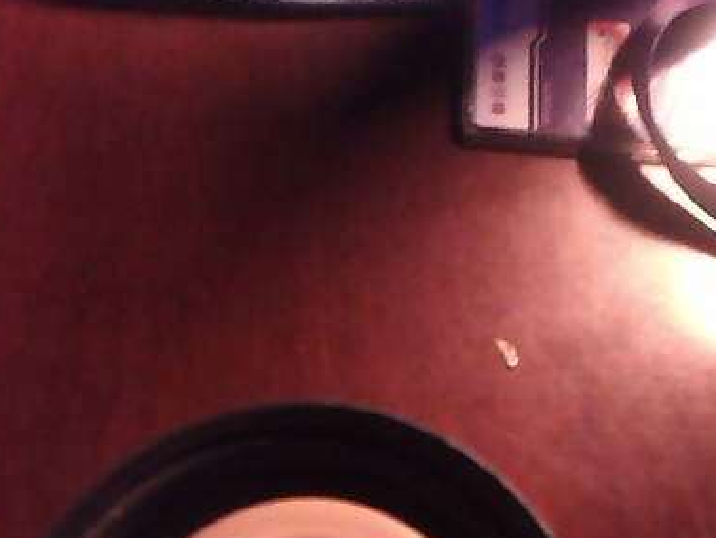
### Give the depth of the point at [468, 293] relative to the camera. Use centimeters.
22.2 centimeters

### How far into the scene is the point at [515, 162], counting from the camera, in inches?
9.5 inches

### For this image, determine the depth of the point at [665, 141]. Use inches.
9.3 inches

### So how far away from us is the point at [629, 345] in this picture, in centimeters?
21.8 centimeters

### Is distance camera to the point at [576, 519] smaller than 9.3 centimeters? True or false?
false

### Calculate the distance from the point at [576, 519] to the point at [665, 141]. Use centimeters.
10.6 centimeters

